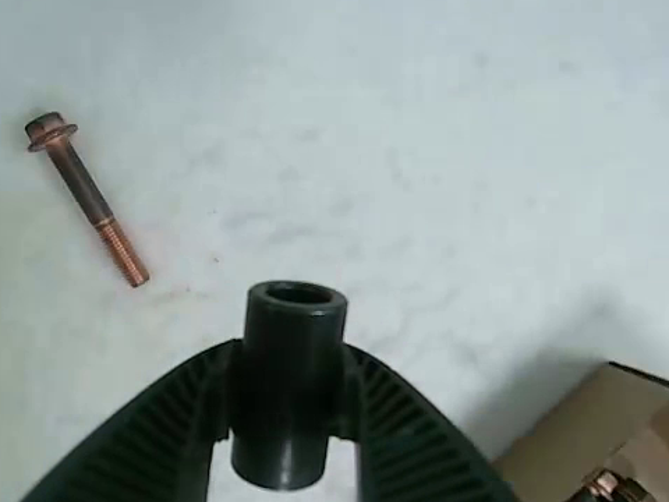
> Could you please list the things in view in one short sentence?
There is a copper-coloured bolt on a white surface, a hollow black cylinder between black gripper fingers, and part of a brown box with a coppery metal part in it.
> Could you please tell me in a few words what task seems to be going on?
Possibly sorting or boxing small parts.
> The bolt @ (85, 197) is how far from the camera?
Roughly 0.23m
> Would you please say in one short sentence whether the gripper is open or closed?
The gripper appears to be closed around an object.
